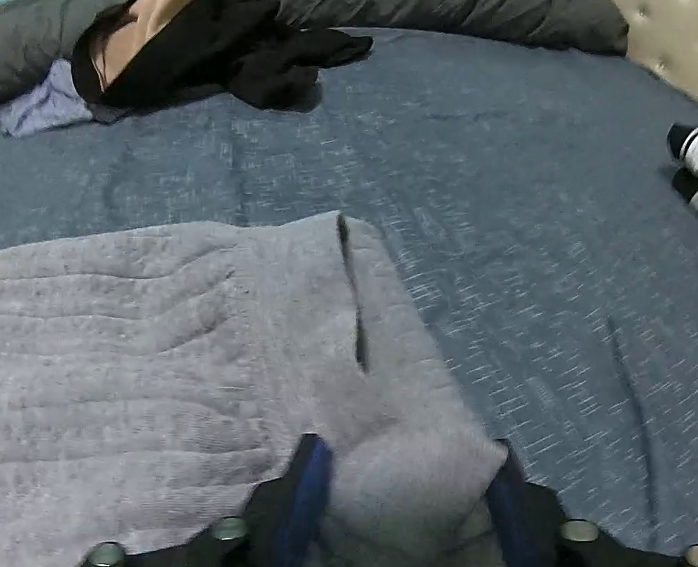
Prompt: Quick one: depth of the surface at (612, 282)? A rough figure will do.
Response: 29 centimetres

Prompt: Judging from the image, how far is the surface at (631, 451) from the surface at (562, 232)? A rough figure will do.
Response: 19 centimetres

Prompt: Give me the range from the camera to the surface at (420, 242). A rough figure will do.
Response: 30 centimetres

